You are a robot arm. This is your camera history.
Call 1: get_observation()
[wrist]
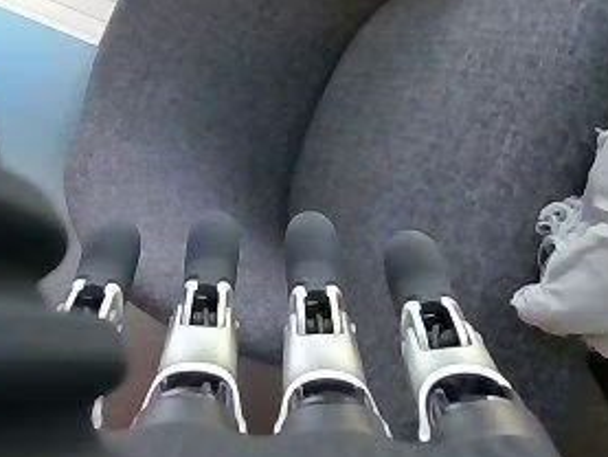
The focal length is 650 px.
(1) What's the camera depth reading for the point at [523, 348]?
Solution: Somewhere near 0.649 m.
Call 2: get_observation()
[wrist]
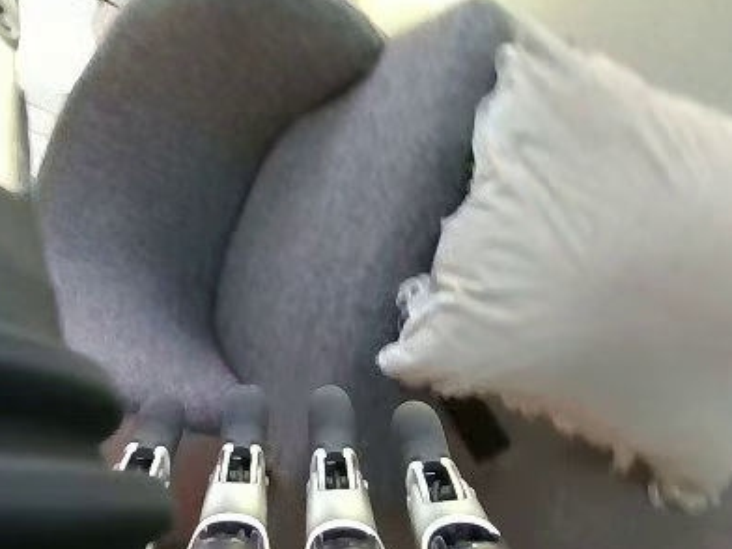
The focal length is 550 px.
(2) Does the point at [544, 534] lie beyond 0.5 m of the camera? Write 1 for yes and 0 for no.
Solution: 1
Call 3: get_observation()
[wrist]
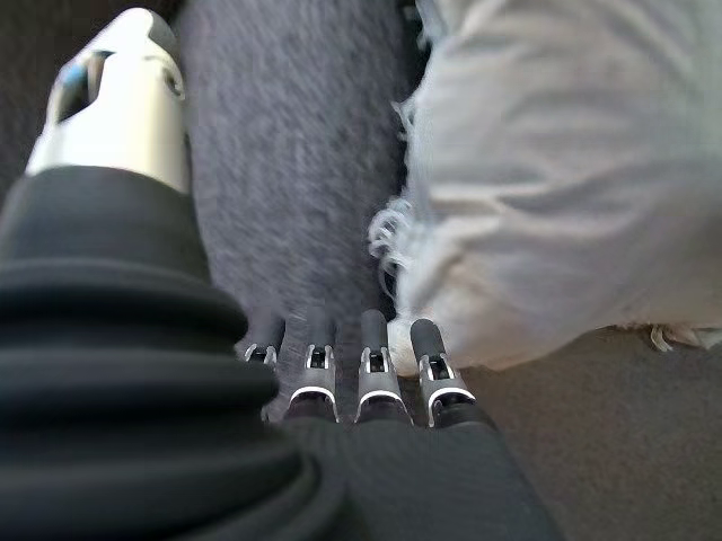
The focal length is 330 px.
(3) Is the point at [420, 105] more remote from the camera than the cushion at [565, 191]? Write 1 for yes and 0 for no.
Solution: 1
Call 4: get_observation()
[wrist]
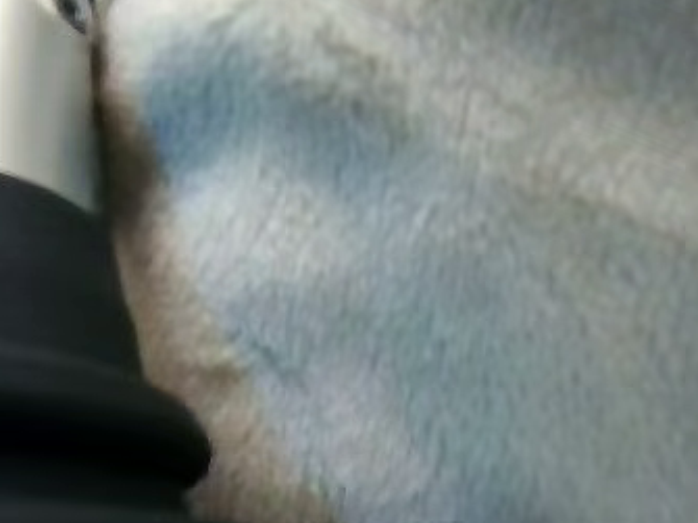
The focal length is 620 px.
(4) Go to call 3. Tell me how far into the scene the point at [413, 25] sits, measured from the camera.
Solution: 0.207 m, roughly.
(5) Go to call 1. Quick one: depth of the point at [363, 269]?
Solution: Estimated at 0.736 m.
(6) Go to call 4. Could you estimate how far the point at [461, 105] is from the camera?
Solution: The depth is 0.075 m.
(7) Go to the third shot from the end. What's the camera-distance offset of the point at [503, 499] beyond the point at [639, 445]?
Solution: by 0.185 m
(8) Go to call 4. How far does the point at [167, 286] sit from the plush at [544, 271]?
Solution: That's roughly 0.046 m.
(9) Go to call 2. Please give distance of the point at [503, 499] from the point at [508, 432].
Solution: That's roughly 0.100 m.
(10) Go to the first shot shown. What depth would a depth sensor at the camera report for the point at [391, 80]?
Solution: The camera is 0.814 m from the point at [391, 80].
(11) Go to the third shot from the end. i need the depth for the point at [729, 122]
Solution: 0.586 m from the camera.
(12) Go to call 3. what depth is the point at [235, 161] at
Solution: Approximately 0.242 m.
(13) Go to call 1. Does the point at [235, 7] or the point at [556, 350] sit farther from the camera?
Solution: Looks like the point at [235, 7].
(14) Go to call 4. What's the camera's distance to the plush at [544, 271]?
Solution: Its depth is about 0.072 m.
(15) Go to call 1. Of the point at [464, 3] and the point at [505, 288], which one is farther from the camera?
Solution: The point at [464, 3].
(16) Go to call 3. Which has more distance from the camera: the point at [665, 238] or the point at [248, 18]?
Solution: The point at [248, 18] lies farther out.
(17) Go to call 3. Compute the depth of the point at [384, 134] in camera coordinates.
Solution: Approximately 0.213 m.
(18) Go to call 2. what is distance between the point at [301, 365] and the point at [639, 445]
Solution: Around 0.386 m, point to point.
